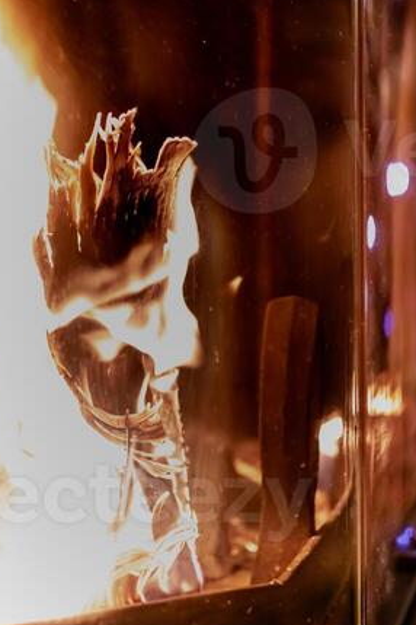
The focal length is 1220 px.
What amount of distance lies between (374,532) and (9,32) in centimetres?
115

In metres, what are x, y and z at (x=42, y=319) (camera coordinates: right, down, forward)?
(-0.28, 0.01, 2.08)

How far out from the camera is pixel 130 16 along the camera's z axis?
2.09 m

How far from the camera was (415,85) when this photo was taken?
2.97 m

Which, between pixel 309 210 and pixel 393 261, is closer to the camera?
pixel 309 210

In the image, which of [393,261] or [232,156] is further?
[393,261]

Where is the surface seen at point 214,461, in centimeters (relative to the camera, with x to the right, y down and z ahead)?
(1, 27, 230)

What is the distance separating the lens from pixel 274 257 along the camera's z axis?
88.6 inches

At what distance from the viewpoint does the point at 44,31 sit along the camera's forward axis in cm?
201

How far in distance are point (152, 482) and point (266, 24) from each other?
33.4 inches

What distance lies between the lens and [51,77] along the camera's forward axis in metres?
2.04

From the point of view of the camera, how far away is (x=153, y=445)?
87.9 inches

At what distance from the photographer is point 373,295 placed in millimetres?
2360

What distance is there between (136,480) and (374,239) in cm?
64

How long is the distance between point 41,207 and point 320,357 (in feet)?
1.93

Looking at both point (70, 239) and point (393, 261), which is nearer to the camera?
point (70, 239)

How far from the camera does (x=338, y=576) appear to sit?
89.4 inches

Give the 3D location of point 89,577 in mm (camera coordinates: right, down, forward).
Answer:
(-207, 455, 2173)

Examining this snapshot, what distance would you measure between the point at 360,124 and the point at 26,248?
64 centimetres

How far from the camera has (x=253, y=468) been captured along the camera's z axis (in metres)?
2.33

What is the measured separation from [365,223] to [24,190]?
0.64 metres
